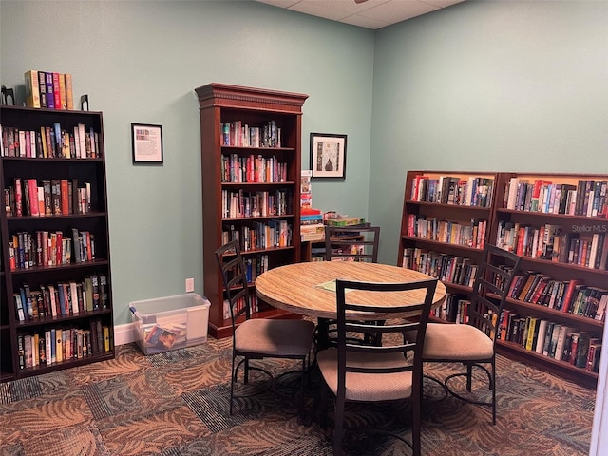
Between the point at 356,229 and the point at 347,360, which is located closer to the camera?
the point at 347,360

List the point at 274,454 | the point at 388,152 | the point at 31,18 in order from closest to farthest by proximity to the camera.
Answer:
the point at 274,454
the point at 31,18
the point at 388,152

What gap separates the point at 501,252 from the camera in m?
2.70

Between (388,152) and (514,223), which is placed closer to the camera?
(514,223)

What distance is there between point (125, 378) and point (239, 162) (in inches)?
75.5

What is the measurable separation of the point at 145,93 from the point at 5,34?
959 mm

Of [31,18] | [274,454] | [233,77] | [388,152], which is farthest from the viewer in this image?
[388,152]

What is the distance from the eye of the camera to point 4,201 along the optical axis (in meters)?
2.76

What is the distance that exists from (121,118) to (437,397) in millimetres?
3085

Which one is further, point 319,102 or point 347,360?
point 319,102

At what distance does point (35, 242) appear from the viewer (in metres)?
3.01

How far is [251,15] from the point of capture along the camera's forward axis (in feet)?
12.9

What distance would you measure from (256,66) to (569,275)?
10.4ft

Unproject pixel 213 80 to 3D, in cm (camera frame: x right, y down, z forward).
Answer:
(-80, -130, 382)

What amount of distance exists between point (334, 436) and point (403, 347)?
0.55 m

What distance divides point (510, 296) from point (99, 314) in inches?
125

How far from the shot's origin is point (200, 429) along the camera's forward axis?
2.44 meters

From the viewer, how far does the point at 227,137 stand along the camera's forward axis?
3.71m

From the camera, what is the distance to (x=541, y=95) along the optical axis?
132 inches

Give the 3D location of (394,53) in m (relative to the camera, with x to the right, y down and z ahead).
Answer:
(0.96, -1.84, 4.57)

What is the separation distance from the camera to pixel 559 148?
10.7ft

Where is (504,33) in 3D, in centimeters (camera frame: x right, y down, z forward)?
(166, -160, 358)

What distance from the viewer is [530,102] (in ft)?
11.3
